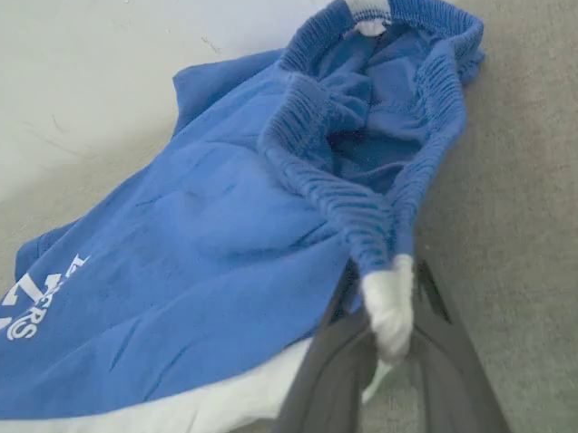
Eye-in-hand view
Tell me how far it is between point (105, 348) and point (514, 335). I need it in centimetres. Reply in plain English.
Around 15.4 centimetres.
how far away is point (233, 355) from the camera in this shot
I need it in centimetres. Reply in plain English.
Estimated at 16.0 centimetres.
Between point (22, 99) and point (105, 348), which is at greater depth? Reply in plain English.
Point (22, 99) is deeper.
Let me know the depth of point (514, 335). I need it in centimetres. Reply in plain English.
Its depth is about 12.8 centimetres.
